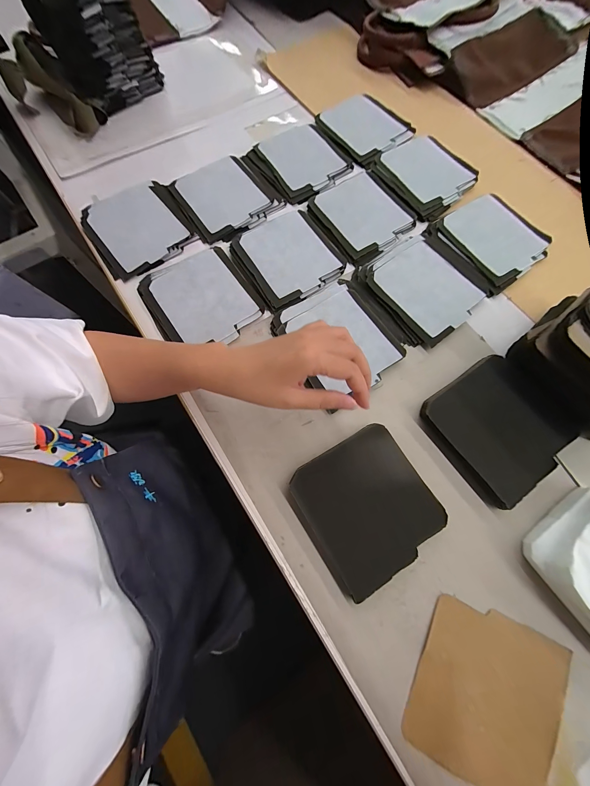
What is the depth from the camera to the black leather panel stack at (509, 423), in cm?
33.8
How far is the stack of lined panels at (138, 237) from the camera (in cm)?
42.4
